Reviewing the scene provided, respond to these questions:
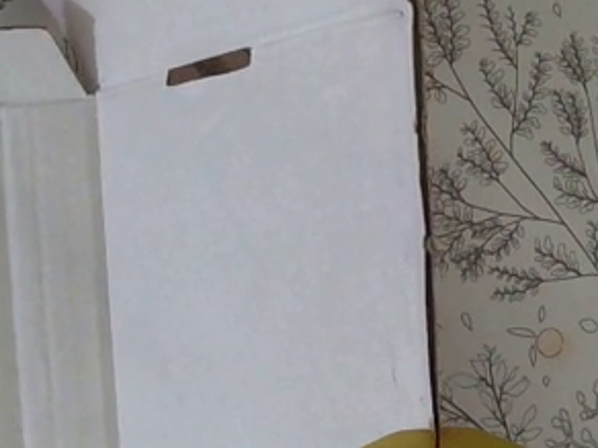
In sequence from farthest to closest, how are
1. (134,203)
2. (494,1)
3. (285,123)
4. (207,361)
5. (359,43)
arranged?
(494,1) > (134,203) > (207,361) > (285,123) > (359,43)

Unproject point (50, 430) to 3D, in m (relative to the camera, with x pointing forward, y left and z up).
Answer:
(0.223, 0.063, -0.053)

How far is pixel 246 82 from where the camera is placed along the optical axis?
0.15m

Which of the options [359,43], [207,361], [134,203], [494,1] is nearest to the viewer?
[359,43]

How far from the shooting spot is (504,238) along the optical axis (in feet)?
0.78

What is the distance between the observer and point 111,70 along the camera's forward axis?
0.20 m

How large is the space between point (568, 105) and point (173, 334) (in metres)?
0.13

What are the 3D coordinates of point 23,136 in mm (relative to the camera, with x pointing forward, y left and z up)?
(214, 69, 23)

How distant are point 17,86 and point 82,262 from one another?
47 mm

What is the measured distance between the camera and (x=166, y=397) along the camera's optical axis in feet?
0.65

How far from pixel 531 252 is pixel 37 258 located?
0.14m

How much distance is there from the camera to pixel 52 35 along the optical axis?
0.21 m

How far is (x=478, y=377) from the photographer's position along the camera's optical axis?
24.0 centimetres

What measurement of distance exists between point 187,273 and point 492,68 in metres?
0.11

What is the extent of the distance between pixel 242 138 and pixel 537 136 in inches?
4.62

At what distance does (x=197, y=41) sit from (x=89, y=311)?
9.1cm

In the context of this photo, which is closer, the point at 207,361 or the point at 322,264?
the point at 322,264

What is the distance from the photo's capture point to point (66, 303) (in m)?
0.22

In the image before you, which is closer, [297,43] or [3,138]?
[297,43]

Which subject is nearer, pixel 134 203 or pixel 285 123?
pixel 285 123

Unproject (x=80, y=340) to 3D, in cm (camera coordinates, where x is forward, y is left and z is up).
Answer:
(22.0, 5.5, -3.0)

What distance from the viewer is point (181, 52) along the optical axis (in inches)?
6.53

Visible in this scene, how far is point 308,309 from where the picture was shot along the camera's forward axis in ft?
0.46
